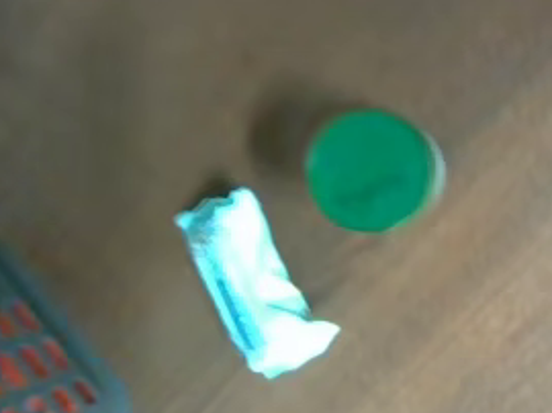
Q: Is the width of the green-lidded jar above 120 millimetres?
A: No.
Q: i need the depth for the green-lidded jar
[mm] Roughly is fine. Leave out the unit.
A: 354
